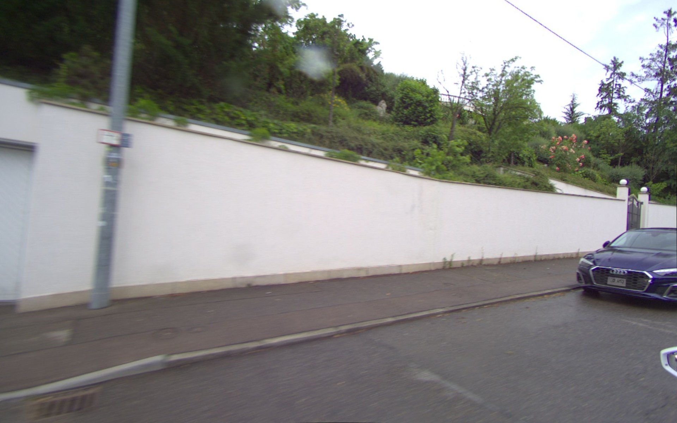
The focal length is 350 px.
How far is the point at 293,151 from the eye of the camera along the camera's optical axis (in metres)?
6.94

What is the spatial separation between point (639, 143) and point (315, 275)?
33.6m

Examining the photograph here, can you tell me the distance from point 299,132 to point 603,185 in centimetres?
1833

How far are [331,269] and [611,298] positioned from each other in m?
5.43

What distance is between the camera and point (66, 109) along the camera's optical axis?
16.7 feet

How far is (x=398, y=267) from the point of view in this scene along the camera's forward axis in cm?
841

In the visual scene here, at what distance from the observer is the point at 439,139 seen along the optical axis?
12.5 meters

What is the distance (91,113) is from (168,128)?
3.46 ft

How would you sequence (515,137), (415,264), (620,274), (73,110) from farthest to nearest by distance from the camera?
1. (515,137)
2. (415,264)
3. (620,274)
4. (73,110)

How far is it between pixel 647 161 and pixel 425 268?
96.1ft

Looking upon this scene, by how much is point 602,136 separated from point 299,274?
2886cm

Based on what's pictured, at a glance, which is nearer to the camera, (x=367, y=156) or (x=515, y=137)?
(x=367, y=156)

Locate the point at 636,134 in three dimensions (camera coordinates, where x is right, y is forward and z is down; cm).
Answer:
(2570, 3014, -668)

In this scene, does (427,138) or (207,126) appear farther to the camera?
(427,138)

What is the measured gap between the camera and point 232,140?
20.8 ft

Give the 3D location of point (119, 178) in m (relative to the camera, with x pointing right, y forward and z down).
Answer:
(-3.48, 5.45, -0.54)

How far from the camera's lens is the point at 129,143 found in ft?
18.0

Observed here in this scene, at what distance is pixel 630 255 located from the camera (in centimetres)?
648

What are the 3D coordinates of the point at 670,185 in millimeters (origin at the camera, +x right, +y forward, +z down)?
(24508, 25808, -2071)

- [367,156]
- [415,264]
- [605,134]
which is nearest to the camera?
[415,264]

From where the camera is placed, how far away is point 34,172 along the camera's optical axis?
16.0 ft

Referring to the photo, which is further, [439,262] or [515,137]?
[515,137]

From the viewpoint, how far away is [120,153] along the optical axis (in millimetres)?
5416
